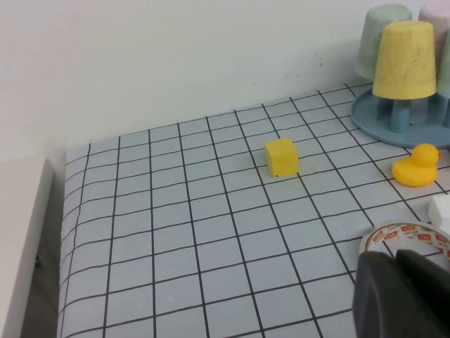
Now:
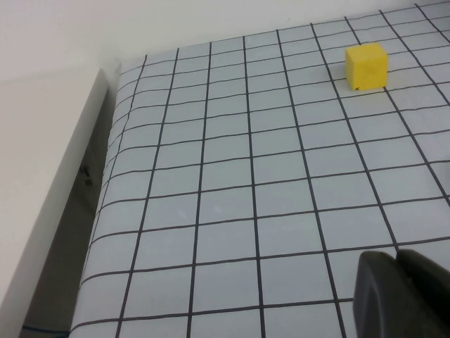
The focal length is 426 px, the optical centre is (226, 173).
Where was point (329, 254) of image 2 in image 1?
[265, 332]
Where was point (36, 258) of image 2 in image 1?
out of view
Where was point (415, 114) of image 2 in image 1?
[323, 198]
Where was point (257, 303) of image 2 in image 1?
out of view
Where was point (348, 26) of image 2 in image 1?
[265, 113]
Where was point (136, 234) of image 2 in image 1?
[101, 330]
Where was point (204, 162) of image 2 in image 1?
[155, 253]
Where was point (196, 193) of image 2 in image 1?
[151, 285]
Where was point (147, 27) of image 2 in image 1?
[89, 120]
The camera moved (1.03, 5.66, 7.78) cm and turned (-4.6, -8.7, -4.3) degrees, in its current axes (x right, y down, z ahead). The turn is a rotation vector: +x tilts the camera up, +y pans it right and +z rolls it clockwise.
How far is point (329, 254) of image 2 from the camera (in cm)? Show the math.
Same point in image 1: (265, 332)
Lens distortion: small
With the camera's turn undone = (265, 332) rotated by (4.6, 8.7, 4.3) degrees = (319, 302)
Disparity in y = 302 - 254 = 48 px
Pixels from centre = 302 - 173 = 129 px
Depth = (focal length × move down - pixels from centre × move ahead) / disparity = (426 × 5.66 - 129 × 7.78) / 48 = (2411.16 - 1003.62) / 48 = 1407.54 / 48 = 29.3 cm
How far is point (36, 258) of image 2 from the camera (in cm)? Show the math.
Same point in image 1: out of view, so can't triangulate
Depth by eye ≈ 37.2 cm
